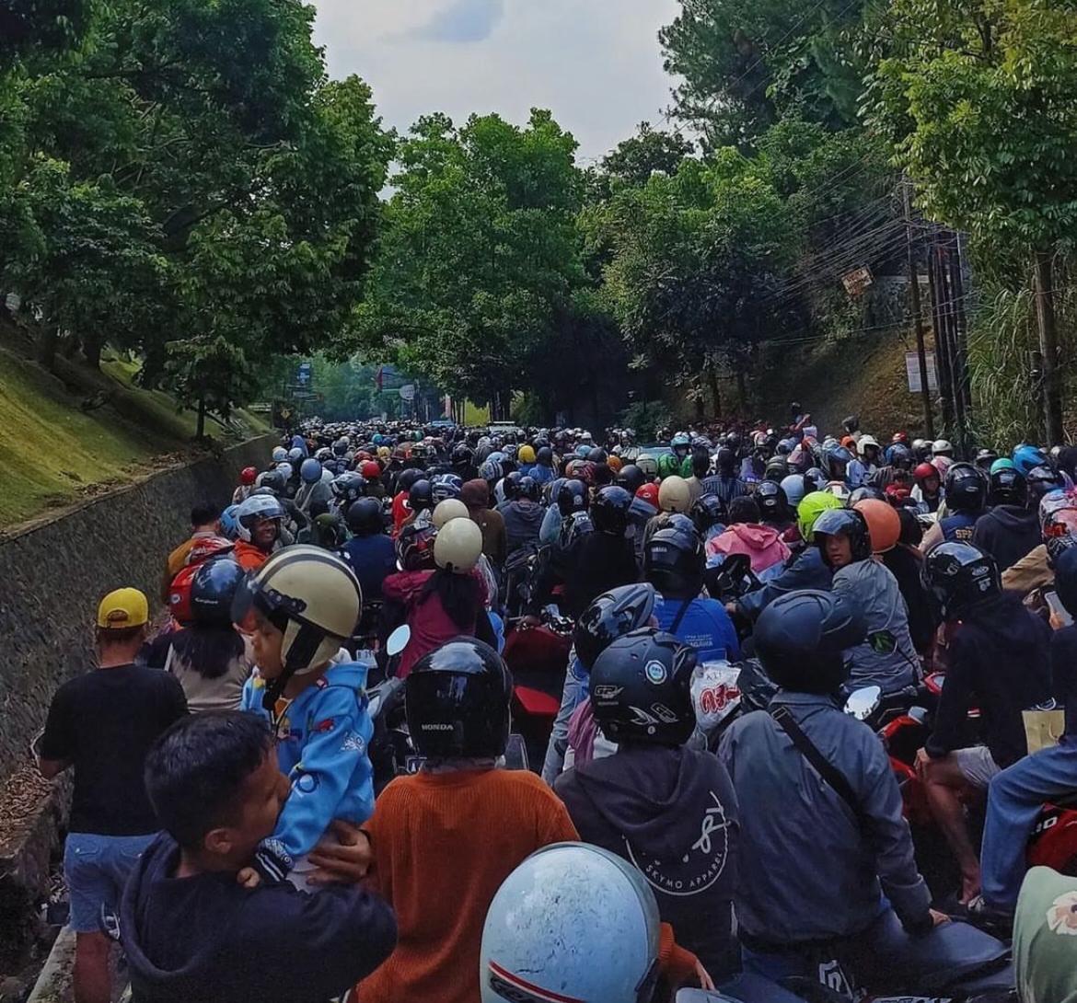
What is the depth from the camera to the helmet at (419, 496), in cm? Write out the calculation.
Opposite edges: (418, 479), (418, 513)
Physical span across the line of sight ≈ 30.9 cm
Span in the image = 513 - 479 = 34 px
Focal length ≈ 1140 px
Distance = focal length · physical span / span in the image = 1140 · 30.9 / 34 = 1036.1 cm
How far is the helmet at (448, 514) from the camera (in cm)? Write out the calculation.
Opposite edges: (431, 522), (467, 508)
Physical span across the line of sight ≈ 25.3 cm
Span in the image = √((467 - 431)² + (522 - 508)²) = 39 px
Distance = focal length · physical span / span in the image = 1140 · 25.3 / 39 = 739.5 cm
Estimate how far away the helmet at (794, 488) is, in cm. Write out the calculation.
Opposite edges: (792, 473), (792, 507)
Physical span across the line of sight ≈ 28.9 cm
Span in the image = 507 - 473 = 34 px
Distance = focal length · physical span / span in the image = 1140 · 28.9 / 34 = 969.0 cm
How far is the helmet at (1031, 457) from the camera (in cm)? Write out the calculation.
Opposite edges: (1014, 466), (1042, 449)
Physical span across the line of sight ≈ 27.8 cm
Span in the image = √((1042 - 1014)² + (466 - 449)²) = 33 px
Distance = focal length · physical span / span in the image = 1140 · 27.8 / 33 = 960.4 cm
